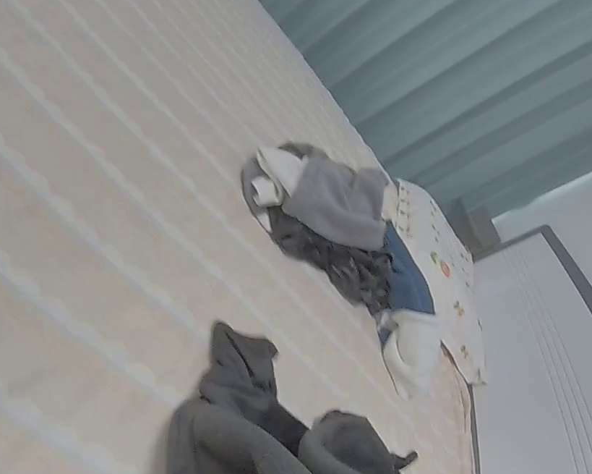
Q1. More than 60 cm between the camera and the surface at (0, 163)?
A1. no

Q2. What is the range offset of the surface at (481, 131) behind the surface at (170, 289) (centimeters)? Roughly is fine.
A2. 125

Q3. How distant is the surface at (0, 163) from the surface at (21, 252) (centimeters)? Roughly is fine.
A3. 8

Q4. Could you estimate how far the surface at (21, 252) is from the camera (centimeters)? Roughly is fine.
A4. 24

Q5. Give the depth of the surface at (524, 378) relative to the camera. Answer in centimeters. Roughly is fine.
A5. 84

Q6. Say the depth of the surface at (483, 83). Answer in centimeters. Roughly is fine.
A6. 148

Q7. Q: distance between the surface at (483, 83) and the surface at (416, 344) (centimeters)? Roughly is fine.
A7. 136

